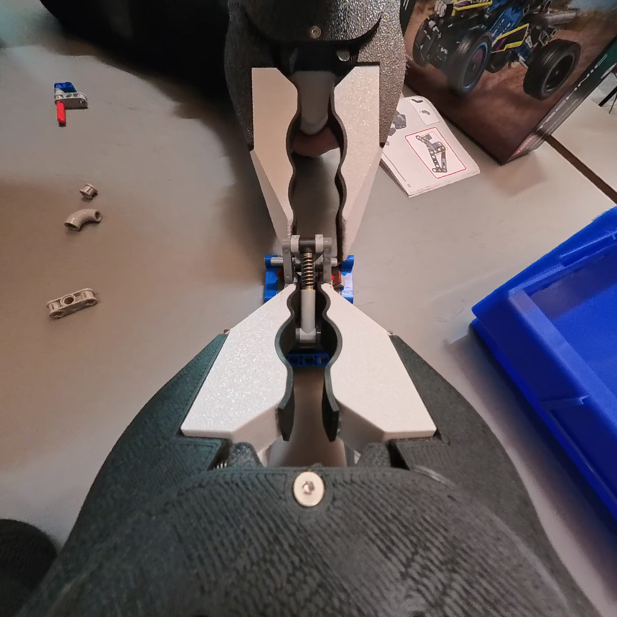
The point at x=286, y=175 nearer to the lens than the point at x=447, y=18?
yes
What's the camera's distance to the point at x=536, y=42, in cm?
22.2 cm
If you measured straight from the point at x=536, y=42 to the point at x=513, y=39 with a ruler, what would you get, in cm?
2.1 cm
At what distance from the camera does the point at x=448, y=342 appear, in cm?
18.4 cm
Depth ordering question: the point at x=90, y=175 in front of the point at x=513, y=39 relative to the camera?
yes
